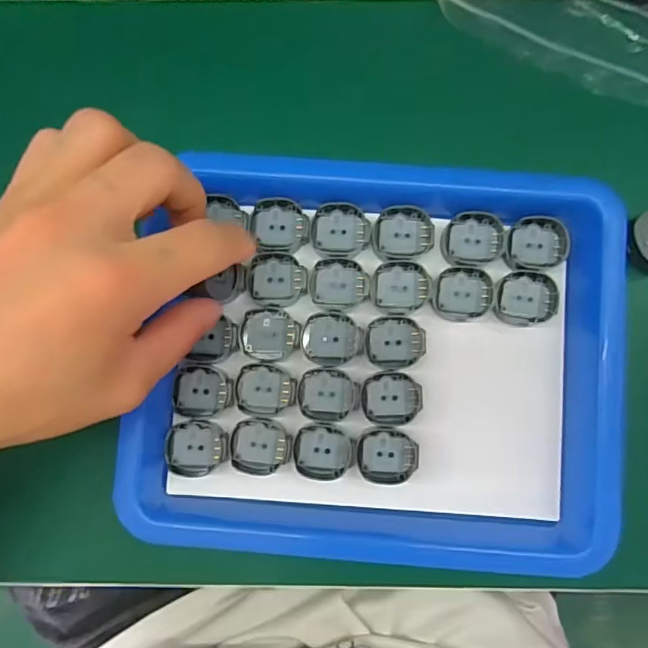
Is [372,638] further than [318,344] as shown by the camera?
Yes

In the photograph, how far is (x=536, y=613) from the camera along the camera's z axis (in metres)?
0.343

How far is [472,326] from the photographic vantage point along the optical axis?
0.841 feet

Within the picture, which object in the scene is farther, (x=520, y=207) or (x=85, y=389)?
(x=520, y=207)

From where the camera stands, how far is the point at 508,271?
0.250 m

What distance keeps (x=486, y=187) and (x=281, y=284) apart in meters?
0.112

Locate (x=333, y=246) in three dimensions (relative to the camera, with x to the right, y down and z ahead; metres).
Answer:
(0.005, -0.037, 0.253)

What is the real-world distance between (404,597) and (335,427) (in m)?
0.145

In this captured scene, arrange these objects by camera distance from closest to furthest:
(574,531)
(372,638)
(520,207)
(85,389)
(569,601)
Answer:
(85,389), (574,531), (520,207), (372,638), (569,601)

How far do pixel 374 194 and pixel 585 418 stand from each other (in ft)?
0.481

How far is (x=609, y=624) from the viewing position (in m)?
0.942

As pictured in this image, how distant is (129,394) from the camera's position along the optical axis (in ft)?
0.613

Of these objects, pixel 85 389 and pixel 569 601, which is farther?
pixel 569 601

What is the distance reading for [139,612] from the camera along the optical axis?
34.3cm

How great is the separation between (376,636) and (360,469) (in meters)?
0.136

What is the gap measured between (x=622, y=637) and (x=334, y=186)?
1054 mm

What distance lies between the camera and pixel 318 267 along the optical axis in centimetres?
25.2

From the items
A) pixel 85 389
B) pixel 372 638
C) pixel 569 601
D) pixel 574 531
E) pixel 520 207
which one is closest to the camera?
pixel 85 389

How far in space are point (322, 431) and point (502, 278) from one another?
0.365 ft

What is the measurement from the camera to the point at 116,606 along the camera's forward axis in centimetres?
34.3

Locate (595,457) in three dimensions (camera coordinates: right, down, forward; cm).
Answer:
(12.1, 6.0, 23.7)

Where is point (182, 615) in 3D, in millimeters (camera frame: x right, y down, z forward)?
(-90, 186, 340)

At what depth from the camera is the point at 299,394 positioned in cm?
24.8
